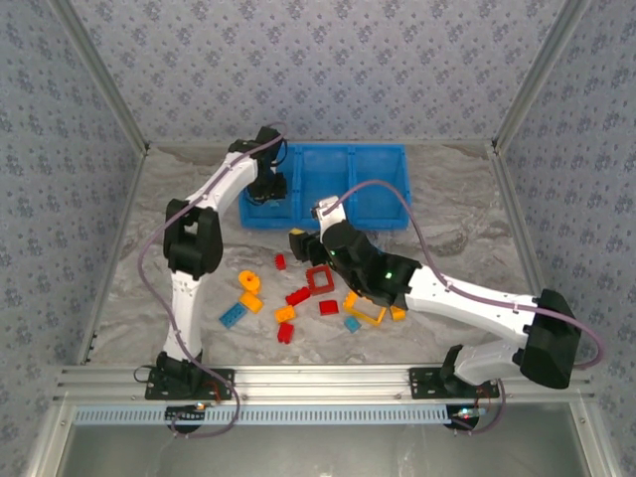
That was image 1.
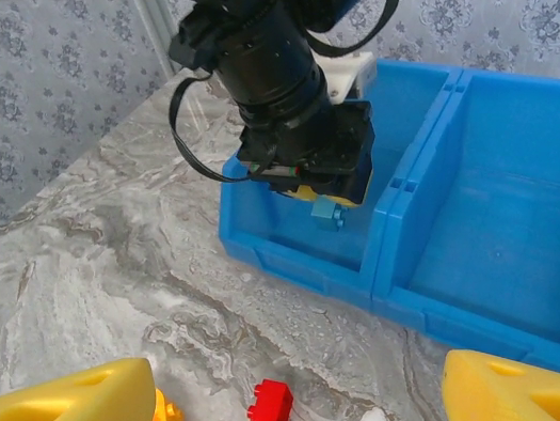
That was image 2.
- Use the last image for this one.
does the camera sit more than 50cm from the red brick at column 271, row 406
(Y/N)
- N
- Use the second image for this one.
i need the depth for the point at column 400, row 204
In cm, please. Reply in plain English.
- 29.8cm.
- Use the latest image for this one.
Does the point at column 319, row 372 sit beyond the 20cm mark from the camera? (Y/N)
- Y
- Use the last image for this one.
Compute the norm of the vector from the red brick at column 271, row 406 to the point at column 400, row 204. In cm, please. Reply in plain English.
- 17.3cm
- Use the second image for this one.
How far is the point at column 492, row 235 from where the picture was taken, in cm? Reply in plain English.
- 39.2cm from the camera.
